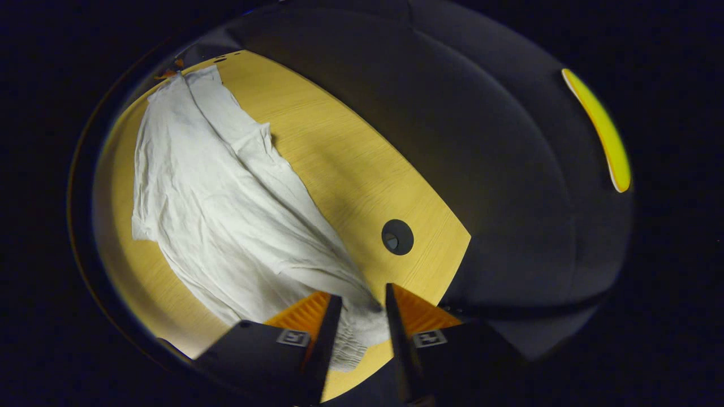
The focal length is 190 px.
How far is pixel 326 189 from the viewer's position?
235 mm

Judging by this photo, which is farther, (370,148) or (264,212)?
(370,148)

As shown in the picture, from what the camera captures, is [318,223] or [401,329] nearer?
[401,329]

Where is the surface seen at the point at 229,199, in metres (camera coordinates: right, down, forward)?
(-0.146, -0.011, 0.159)

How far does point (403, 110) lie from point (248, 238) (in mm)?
302

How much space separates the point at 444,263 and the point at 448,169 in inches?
7.34

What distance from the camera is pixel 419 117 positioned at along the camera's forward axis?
24.6cm

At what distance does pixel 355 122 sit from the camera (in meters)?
0.328

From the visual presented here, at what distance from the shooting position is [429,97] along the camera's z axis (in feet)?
0.662

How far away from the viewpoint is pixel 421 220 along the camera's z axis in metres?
0.296

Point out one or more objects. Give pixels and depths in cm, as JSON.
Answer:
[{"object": "trousers", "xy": [220, 215], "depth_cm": 14.8}, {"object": "table", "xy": [339, 164], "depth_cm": 26.4}]

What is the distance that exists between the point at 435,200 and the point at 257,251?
32.1 cm

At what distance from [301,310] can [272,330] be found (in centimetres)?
3.2

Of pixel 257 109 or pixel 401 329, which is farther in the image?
pixel 257 109

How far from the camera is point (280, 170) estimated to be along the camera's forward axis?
0.207m

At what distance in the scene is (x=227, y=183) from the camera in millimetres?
163

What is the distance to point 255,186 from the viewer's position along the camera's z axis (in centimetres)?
17.7

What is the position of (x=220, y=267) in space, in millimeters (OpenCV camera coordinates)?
(-145, 68, 132)
